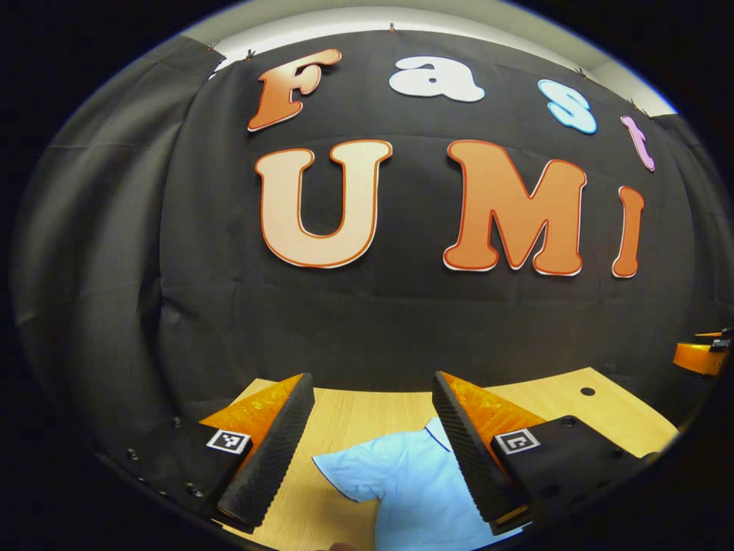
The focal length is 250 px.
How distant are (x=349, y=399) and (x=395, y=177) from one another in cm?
62.9

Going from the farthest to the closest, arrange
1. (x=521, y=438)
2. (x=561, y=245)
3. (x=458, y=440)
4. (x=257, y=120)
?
1. (x=257, y=120)
2. (x=561, y=245)
3. (x=458, y=440)
4. (x=521, y=438)

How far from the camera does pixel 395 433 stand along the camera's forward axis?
1.416 ft

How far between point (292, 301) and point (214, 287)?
0.230 metres

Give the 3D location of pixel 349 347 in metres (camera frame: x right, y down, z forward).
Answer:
(-0.044, 0.204, 0.589)

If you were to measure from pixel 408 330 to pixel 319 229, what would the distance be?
0.336 metres

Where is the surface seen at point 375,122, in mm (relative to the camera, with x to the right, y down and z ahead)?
(17, -392, 453)

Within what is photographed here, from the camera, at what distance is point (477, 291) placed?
495 millimetres

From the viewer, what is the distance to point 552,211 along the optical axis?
0.398 m

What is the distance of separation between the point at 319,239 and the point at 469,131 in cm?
43.9

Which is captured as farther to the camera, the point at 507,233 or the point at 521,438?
the point at 507,233

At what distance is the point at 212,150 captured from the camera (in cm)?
50.4

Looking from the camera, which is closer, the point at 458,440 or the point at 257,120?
the point at 458,440

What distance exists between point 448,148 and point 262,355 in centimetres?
76.4

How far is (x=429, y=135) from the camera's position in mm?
436

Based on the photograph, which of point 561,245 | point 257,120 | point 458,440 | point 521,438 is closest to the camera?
point 521,438

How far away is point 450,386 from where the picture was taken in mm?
122

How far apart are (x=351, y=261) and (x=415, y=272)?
143 millimetres

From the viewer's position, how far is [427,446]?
0.373m

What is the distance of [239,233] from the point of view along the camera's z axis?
58.0cm

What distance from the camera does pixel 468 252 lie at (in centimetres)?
47.8

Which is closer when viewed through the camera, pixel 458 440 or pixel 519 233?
pixel 458 440

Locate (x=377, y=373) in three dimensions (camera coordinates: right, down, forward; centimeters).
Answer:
(2.6, 29.4, 59.7)
